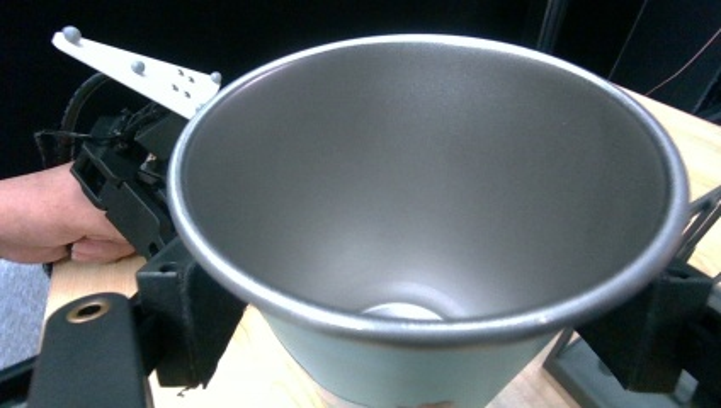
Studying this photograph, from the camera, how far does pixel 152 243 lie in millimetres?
215

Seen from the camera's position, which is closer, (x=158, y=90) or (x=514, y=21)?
(x=158, y=90)

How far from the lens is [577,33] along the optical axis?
3.851 feet

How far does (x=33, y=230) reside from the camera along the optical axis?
23.2 centimetres

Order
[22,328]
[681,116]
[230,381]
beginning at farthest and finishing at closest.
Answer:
[22,328] → [681,116] → [230,381]

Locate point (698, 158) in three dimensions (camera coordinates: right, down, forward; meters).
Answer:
(0.307, -0.041, 0.333)

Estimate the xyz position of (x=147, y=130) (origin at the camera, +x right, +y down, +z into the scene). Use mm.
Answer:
(-123, -43, 213)

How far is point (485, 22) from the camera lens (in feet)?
3.79

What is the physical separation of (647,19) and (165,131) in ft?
4.30

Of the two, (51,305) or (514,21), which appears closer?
(51,305)

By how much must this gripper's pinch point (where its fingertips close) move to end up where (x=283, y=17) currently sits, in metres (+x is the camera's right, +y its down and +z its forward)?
(-0.101, -0.230, 0.331)

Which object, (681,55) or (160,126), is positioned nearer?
(160,126)

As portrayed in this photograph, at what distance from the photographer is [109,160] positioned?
0.21 meters

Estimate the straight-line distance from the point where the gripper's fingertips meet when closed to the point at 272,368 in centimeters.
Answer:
14.9

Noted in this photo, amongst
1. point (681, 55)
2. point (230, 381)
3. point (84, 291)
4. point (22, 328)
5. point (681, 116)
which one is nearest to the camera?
point (230, 381)

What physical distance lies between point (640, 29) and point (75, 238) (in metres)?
1.38

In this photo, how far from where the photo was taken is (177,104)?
0.21 m

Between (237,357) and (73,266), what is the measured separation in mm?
163

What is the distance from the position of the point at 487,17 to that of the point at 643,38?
44.0cm

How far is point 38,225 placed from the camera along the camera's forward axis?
0.754ft

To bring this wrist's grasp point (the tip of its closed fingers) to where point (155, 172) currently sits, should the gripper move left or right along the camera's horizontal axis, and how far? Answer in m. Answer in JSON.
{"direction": "left", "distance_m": 0.135}

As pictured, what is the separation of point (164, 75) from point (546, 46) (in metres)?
1.34

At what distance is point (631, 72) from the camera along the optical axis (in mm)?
1114

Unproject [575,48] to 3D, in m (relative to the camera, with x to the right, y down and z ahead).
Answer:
(0.706, -0.508, 1.201)

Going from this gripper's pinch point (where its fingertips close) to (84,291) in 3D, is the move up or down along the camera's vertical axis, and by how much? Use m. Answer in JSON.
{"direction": "down", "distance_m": 0.056}

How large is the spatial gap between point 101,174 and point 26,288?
1.08m

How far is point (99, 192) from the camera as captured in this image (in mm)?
219
